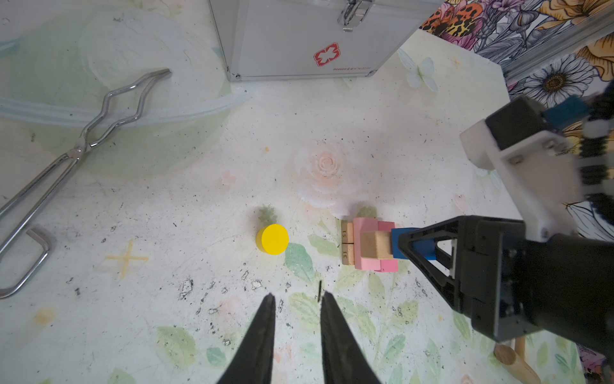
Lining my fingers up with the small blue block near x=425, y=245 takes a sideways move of 13.1 centimetres right.
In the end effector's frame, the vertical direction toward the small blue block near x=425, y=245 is down.
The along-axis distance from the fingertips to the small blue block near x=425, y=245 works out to 10.7 centimetres.
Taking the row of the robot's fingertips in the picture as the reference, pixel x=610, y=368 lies below it.
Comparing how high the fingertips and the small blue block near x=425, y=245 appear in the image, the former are lower.
